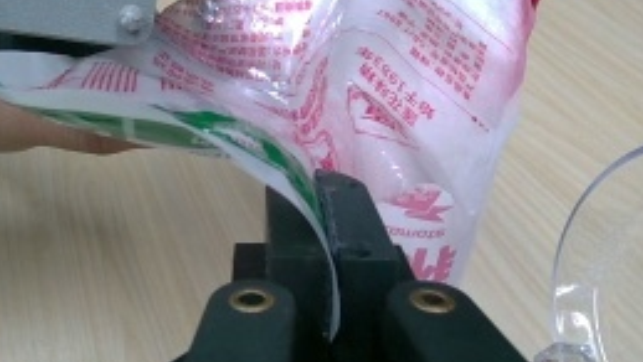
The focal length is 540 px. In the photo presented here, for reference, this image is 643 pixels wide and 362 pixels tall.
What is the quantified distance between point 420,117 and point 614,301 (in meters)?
0.202

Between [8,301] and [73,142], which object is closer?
[73,142]

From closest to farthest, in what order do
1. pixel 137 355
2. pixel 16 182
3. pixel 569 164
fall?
pixel 137 355
pixel 16 182
pixel 569 164

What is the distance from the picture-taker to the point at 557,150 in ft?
1.166

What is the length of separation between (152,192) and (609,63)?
335 mm

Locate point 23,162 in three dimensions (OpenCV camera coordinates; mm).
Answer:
(-192, -12, 329)

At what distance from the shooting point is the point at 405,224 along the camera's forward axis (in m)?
0.137

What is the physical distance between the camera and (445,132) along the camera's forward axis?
0.499ft

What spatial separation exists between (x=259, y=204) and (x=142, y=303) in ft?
0.287

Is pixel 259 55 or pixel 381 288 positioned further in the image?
pixel 259 55

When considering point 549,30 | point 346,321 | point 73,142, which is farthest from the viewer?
point 549,30

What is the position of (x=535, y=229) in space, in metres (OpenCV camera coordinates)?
(0.118, 0.027, 0.316)

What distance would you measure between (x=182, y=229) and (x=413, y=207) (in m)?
0.196

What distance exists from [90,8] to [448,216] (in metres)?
0.101

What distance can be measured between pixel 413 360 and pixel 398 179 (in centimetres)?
7.9

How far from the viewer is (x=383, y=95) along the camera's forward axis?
0.488 feet

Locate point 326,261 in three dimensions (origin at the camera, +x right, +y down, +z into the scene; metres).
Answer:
(0.001, 0.012, 0.081)

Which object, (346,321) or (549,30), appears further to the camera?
(549,30)

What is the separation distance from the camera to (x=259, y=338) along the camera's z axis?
0.212 feet

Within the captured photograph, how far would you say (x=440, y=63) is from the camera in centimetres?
15.4

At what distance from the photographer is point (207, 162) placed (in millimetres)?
336

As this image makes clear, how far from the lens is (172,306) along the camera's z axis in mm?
275

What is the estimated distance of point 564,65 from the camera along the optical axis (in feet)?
1.337
